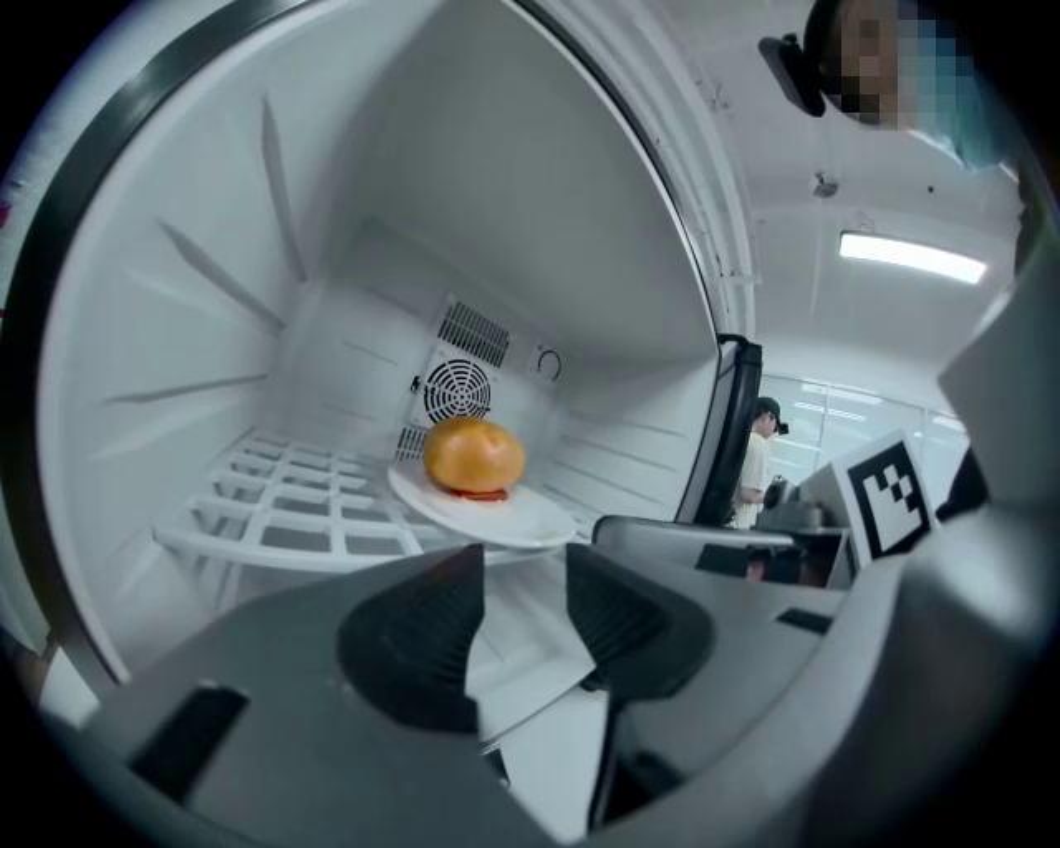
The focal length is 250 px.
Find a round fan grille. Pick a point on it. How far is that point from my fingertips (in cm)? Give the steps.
Where the fingertips would meet: at (545, 538), depth: about 11.0 cm
Round fan grille: at (457, 386), depth: about 26.8 cm
Ahead = object depth - fingertip depth = 26.8 - 11.0 = 15.8 cm
Right of the fingertips: about -8.6 cm
Down from the fingertips: about -9.4 cm
Total distance = sqrt(ahead^2 + right^2 + down^2) = sqrt(15.8^2 + (-8.6)^2 + (-9.4)^2) = 20.3 cm
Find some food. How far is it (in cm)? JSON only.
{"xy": [469, 454], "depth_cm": 16.8}
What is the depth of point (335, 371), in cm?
18.9
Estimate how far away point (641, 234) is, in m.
0.140
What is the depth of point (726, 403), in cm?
24.5
